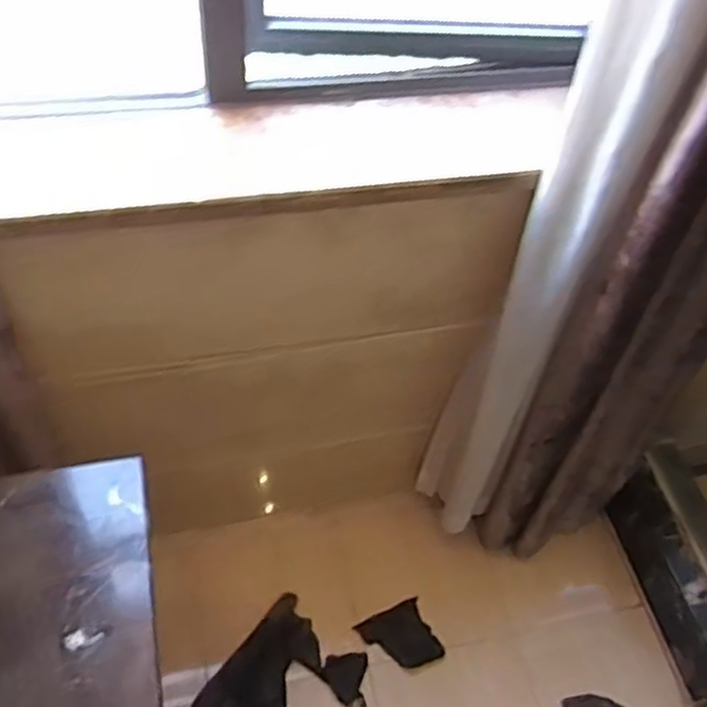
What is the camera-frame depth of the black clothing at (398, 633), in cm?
145.7
